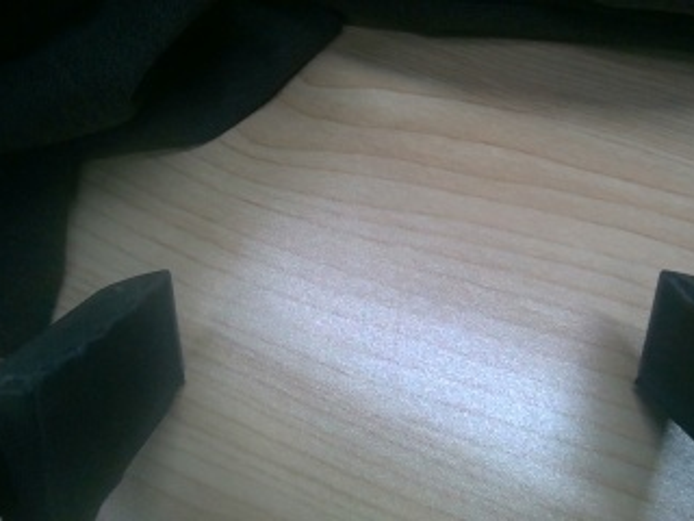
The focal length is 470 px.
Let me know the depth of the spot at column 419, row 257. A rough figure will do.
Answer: 11 centimeters
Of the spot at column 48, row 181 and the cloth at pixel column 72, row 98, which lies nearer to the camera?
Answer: The cloth at pixel column 72, row 98
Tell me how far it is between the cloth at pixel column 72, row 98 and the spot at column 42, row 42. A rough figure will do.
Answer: 1 centimeter
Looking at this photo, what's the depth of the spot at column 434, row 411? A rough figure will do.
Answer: 9 centimeters
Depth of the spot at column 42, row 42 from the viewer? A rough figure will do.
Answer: 9 centimeters
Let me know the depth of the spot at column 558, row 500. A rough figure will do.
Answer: 9 centimeters
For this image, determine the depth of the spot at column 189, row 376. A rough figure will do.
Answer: 10 centimeters
